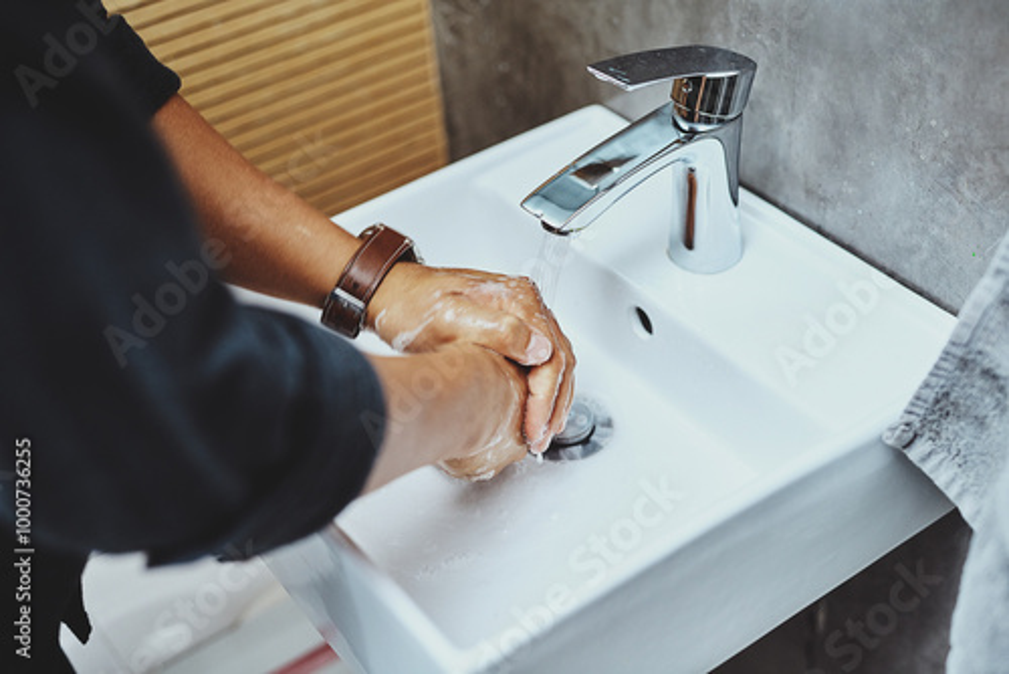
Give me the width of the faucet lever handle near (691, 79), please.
4.1 cm
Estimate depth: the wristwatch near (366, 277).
92.0 cm
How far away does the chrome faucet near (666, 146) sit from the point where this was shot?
89.5 cm
